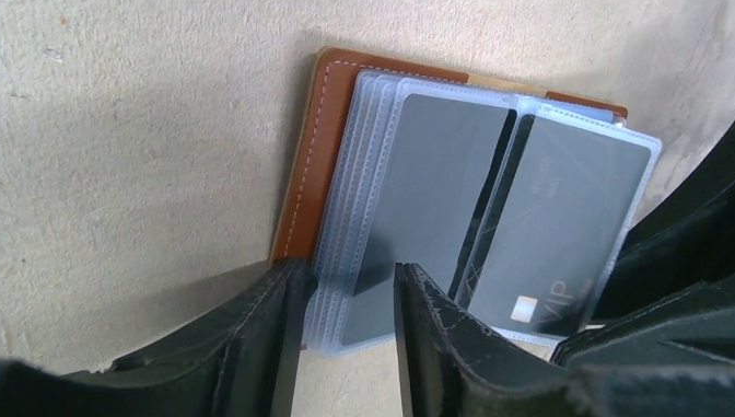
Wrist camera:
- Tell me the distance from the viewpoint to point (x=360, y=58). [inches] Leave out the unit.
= 5.3
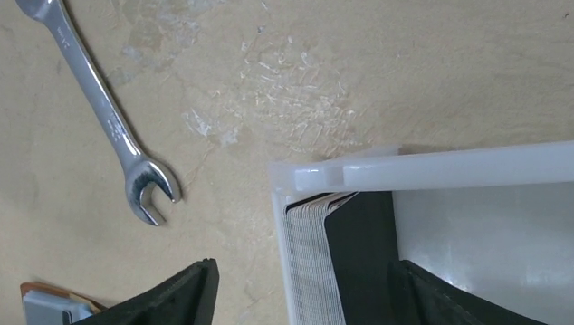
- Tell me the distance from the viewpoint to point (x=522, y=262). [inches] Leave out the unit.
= 7.0
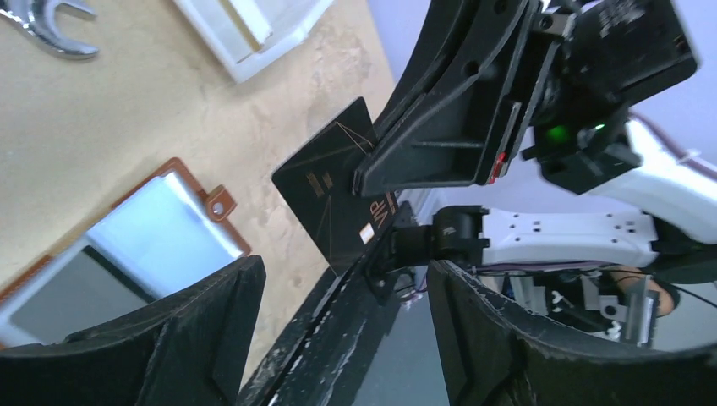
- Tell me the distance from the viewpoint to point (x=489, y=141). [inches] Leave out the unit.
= 8.0
